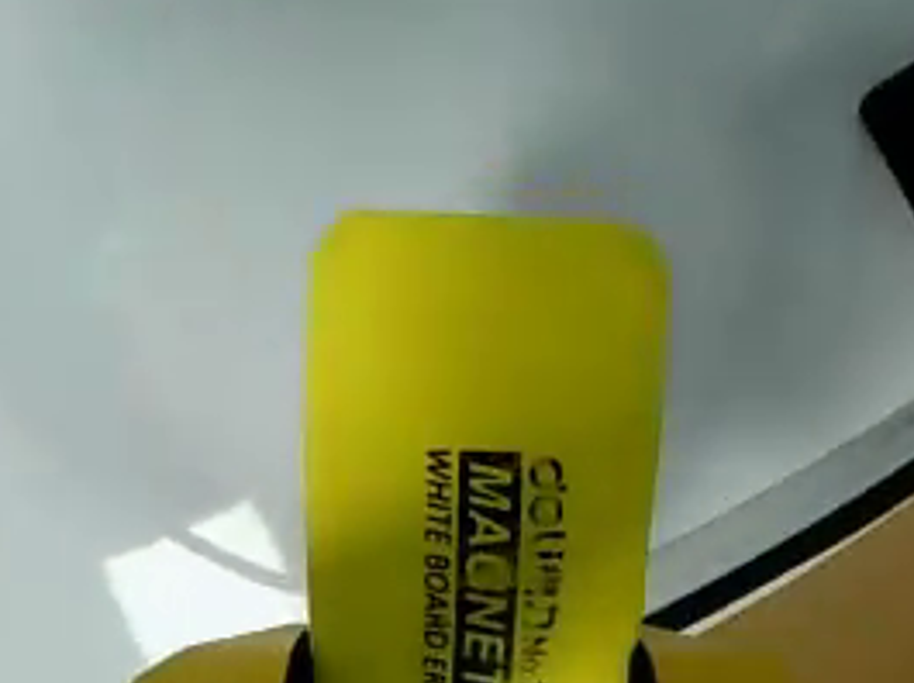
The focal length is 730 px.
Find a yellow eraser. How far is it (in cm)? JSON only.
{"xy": [488, 350], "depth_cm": 8.8}
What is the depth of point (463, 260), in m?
0.089
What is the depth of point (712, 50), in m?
0.215
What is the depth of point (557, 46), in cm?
21.3
